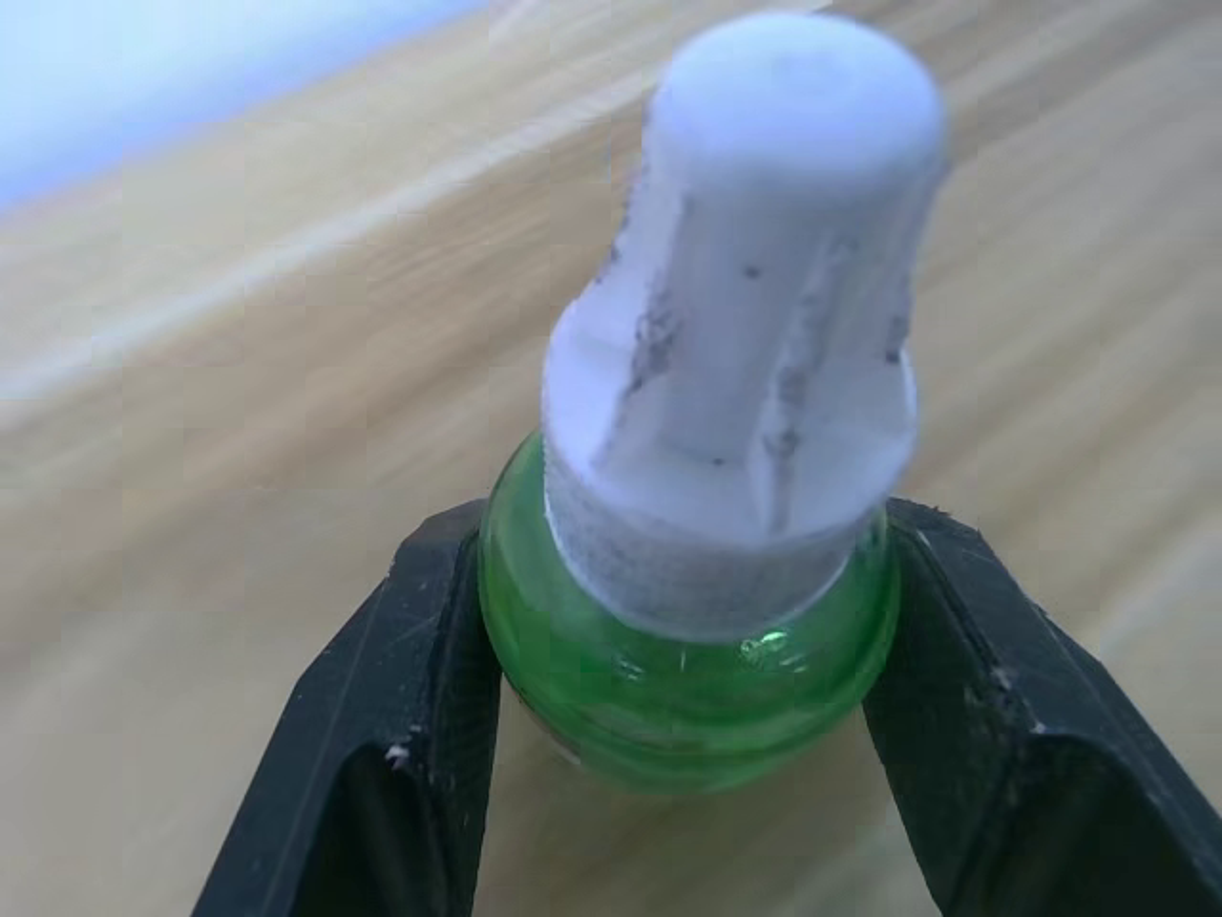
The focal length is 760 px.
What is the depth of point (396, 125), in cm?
16.9
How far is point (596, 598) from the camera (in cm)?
6.2
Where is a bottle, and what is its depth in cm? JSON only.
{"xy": [690, 577], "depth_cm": 5.6}
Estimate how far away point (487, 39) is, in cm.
18.4
